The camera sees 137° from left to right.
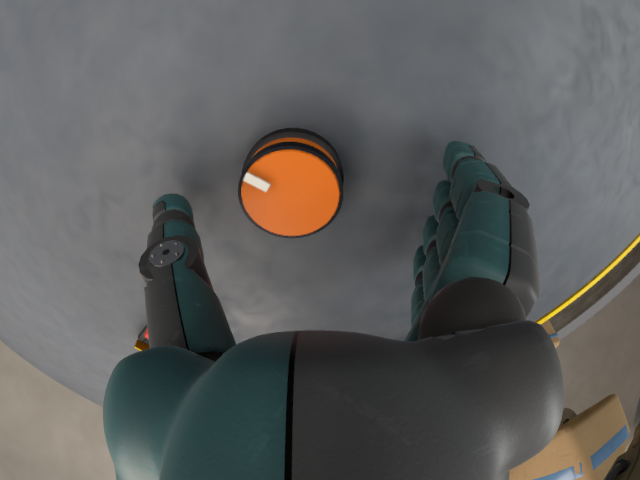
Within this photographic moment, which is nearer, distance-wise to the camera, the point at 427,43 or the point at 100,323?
the point at 427,43

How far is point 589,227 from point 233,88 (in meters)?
0.414

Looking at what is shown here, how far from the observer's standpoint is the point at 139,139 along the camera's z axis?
0.152 meters

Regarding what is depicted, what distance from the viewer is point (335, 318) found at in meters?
0.288

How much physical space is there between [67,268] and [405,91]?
411 mm

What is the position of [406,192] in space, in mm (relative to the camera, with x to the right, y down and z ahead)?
(65, -35, 190)

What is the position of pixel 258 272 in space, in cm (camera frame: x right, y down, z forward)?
(-5.6, 3.0, 23.8)

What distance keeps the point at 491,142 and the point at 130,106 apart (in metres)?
0.262

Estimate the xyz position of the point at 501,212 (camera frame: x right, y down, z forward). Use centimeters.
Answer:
(5.8, -0.9, 7.1)

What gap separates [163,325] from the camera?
80 mm

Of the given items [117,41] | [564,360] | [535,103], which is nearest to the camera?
[117,41]

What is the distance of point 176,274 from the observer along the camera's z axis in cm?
9.9

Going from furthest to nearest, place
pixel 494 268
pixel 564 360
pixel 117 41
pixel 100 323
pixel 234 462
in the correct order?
pixel 564 360, pixel 100 323, pixel 117 41, pixel 494 268, pixel 234 462

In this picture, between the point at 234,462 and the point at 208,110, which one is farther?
the point at 208,110

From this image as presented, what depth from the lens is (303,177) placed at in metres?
0.147

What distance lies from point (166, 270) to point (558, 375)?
0.128 m

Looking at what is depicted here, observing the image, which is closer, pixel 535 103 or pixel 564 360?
pixel 535 103

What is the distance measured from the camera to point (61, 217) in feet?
0.611

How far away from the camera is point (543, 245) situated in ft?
0.760

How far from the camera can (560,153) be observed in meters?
0.162

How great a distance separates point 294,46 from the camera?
125 millimetres

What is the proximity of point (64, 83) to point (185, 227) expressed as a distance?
0.169 meters

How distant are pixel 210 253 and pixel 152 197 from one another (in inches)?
2.80
